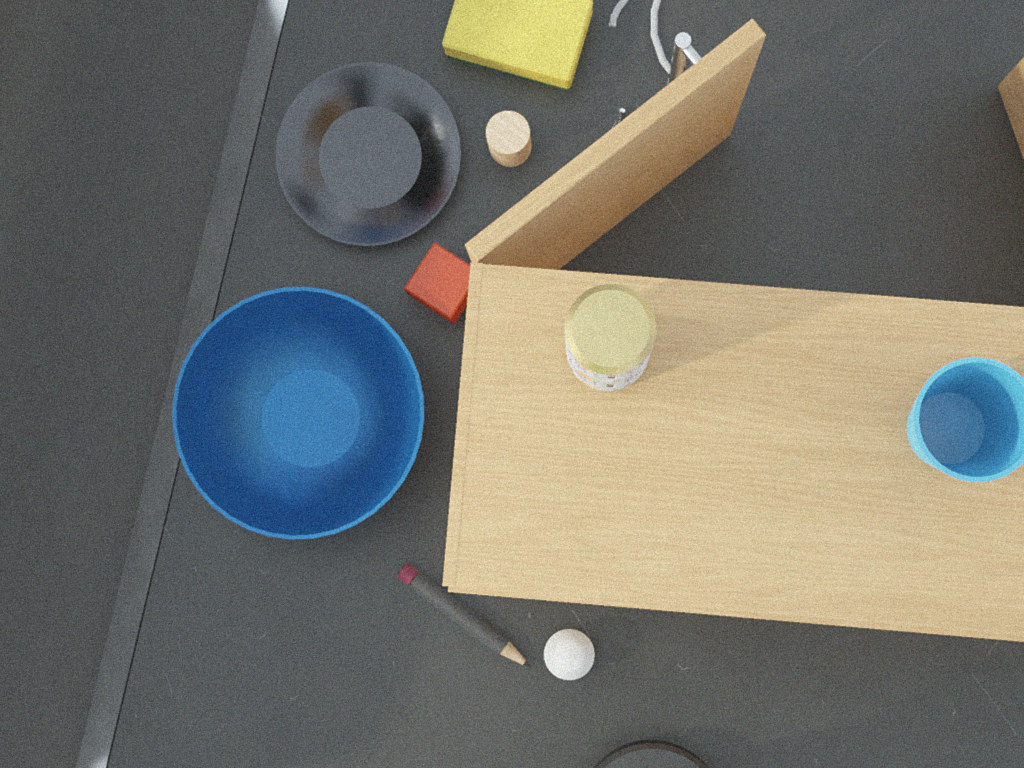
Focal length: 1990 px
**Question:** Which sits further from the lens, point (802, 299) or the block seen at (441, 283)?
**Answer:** The block seen at (441, 283)

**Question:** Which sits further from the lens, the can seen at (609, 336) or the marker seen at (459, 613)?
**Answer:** The marker

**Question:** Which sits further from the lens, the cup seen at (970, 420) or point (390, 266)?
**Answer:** Point (390, 266)

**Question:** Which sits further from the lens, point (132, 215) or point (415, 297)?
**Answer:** Point (132, 215)

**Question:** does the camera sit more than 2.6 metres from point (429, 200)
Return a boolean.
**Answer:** False

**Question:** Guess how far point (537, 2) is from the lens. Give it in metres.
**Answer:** About 1.59 metres

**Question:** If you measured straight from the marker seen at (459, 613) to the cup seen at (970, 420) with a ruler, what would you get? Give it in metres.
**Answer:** About 0.49 metres

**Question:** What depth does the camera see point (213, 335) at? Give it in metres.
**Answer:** About 1.55 metres

